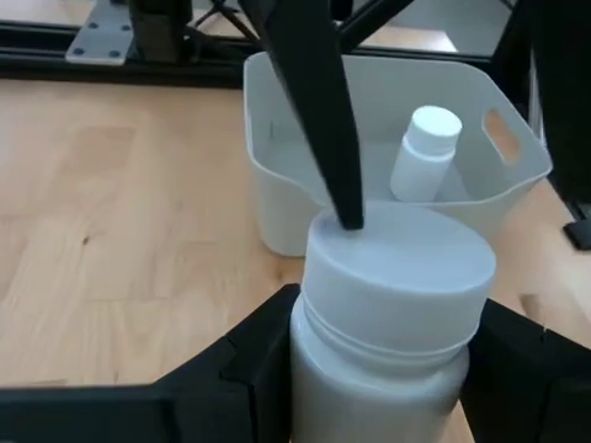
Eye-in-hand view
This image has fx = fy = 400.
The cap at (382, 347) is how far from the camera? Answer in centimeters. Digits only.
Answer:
6.2
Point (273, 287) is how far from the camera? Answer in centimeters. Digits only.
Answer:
26.0
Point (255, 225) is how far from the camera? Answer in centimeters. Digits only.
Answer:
29.2
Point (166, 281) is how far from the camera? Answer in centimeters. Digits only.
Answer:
25.8
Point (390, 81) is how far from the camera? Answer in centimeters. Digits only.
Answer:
31.4
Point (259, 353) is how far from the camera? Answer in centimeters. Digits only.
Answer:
6.8
